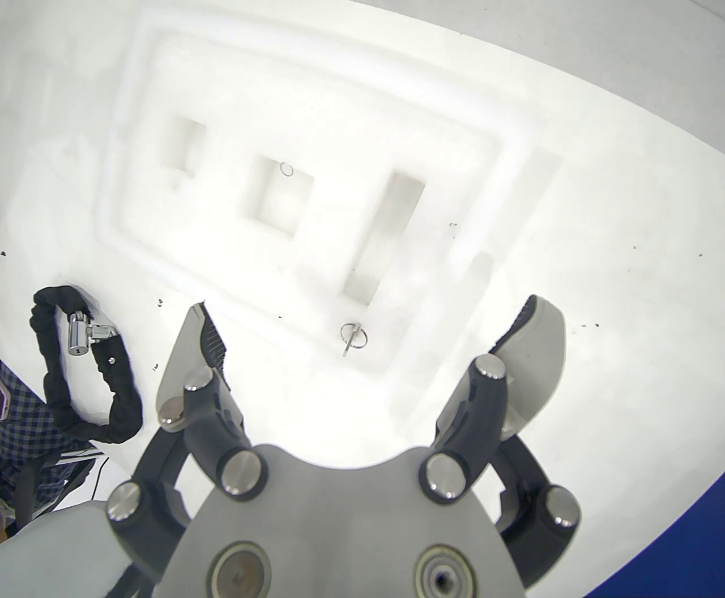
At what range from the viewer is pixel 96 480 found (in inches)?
27.62

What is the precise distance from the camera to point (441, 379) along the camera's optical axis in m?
0.227

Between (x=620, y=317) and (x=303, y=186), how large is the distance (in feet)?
0.815

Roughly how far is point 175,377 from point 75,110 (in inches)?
14.24

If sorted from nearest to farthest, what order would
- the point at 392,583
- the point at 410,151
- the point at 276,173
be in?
the point at 392,583 → the point at 410,151 → the point at 276,173

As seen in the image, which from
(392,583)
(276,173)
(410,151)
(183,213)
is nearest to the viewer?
(392,583)

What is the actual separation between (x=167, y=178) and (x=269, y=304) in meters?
0.134

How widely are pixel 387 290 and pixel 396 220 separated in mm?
48

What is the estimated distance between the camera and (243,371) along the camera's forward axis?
276mm

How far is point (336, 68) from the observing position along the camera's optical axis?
17.0 cm

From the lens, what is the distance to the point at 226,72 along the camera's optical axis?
0.187 meters

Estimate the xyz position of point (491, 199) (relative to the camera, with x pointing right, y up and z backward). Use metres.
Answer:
(0.082, 0.054, -0.160)

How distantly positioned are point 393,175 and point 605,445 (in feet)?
0.893

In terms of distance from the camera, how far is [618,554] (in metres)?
0.217

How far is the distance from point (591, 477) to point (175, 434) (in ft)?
1.019

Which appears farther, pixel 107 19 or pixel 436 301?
pixel 107 19

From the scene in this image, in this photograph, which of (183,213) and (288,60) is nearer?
(288,60)

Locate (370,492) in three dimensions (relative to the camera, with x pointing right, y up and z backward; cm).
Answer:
(0.3, -4.4, -5.7)

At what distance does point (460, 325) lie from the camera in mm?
213

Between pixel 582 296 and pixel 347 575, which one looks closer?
pixel 347 575

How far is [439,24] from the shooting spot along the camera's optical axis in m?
0.166

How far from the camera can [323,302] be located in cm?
20.3

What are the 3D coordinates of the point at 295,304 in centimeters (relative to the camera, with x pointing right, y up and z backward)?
(-4.6, -1.2, -20.8)
